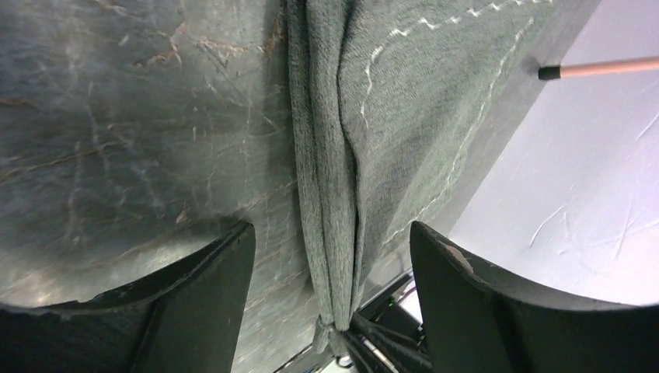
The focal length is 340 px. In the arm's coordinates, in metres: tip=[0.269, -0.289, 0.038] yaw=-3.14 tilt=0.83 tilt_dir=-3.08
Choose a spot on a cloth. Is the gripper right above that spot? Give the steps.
Cloth: at (401, 64)
Where the gripper would land: (302, 208)
Error right in the image: about 0.070 m
Error up in the image: about 0.045 m
Image right, in the arm's axes = (cos(yaw), sin(yaw)) = (cos(-3.14), sin(-3.14)) = (-1.000, -0.002)
Image up, in the arm's axes = (-sin(yaw), cos(yaw)) = (0.002, -1.000)
Move = error right * image right + error up * image up = 0.070 * (-1.000, -0.002) + 0.045 * (0.002, -1.000) = (-0.070, -0.045) m
Target = tip + move = (0.269, -0.289) + (-0.070, -0.045) = (0.199, -0.334) m
Distance to move = sqrt((-0.070)^2 + (-0.045)^2) = 0.083 m
Lined up (within 0.02 m)? 0.083 >= 0.02, so no
